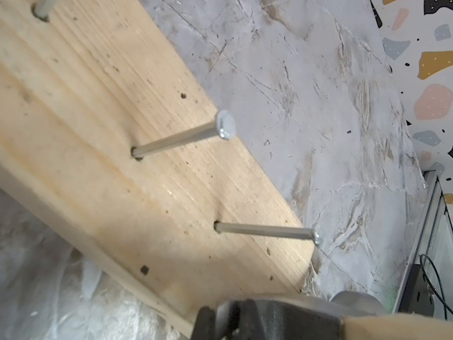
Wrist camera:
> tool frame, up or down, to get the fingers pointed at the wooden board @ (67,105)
You'd move up.
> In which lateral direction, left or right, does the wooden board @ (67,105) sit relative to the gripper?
The wooden board @ (67,105)? left.
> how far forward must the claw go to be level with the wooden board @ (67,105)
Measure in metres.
0.030 m more.
